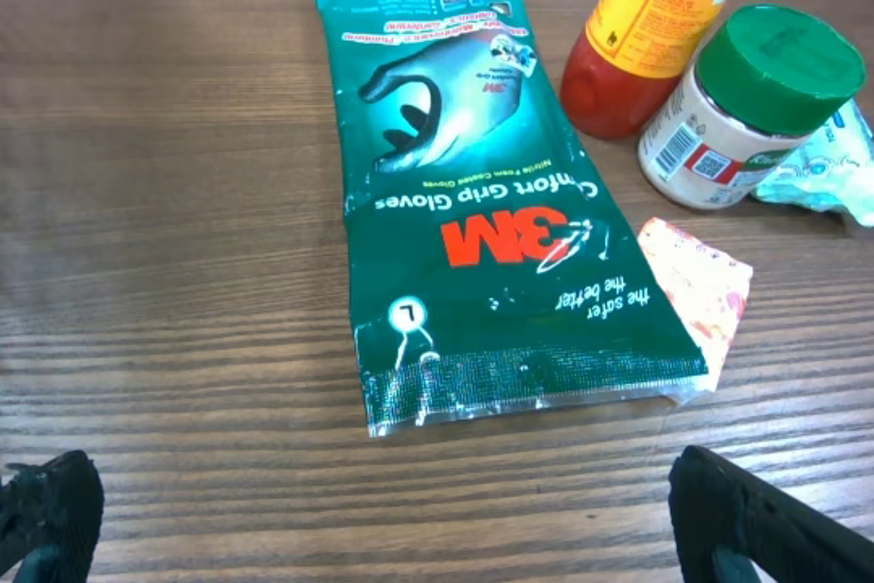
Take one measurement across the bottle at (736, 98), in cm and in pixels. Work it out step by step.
Real size ≈ 6.5 cm
Endpoints: (696, 58), (791, 153)
Apparent size = √((791 - 696)² + (153 - 58)²) = 134 px
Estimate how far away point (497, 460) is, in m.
0.22
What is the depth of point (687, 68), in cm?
28.2
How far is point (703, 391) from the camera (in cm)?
24.5
